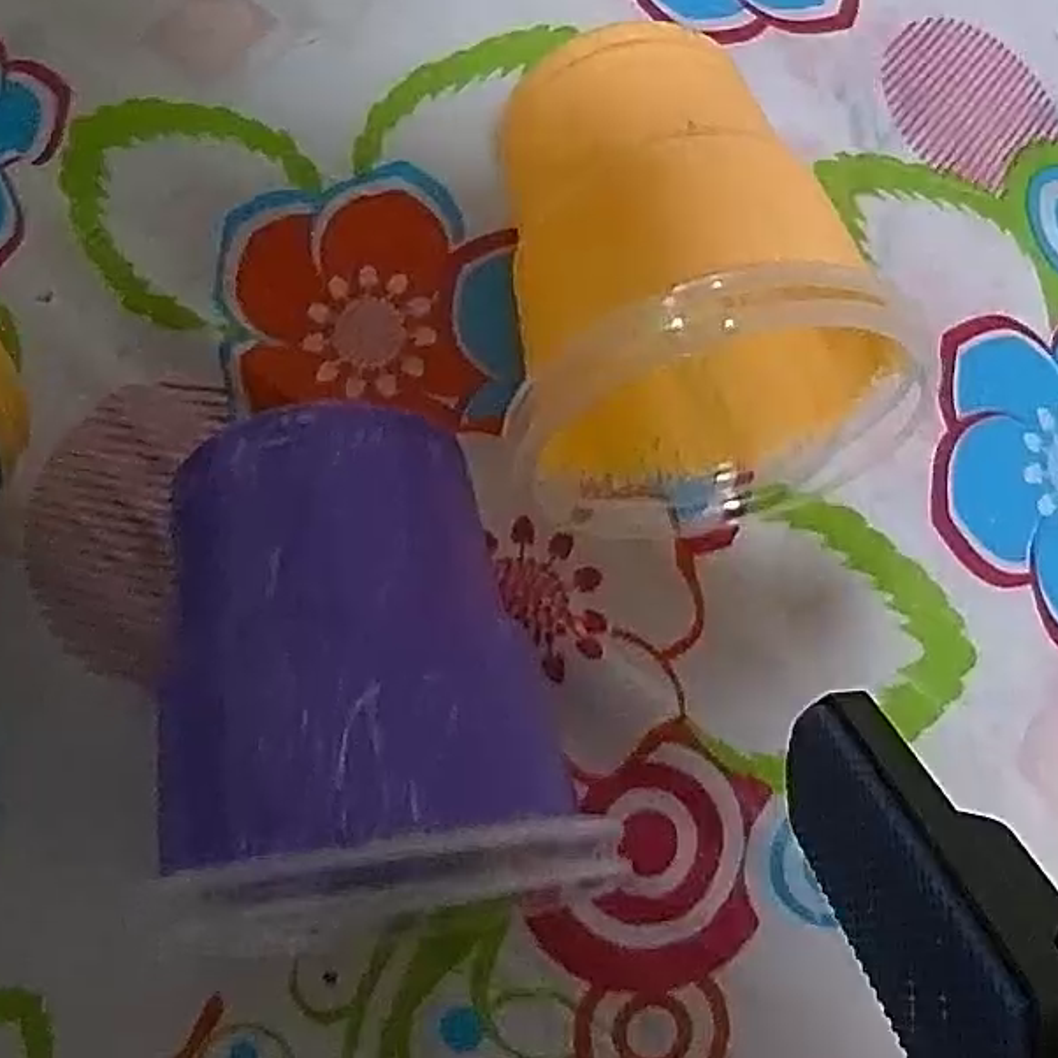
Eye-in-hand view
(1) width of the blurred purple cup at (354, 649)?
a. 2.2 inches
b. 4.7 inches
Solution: a.
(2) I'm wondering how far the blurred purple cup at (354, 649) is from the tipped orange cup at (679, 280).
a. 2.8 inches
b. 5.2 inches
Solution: a.
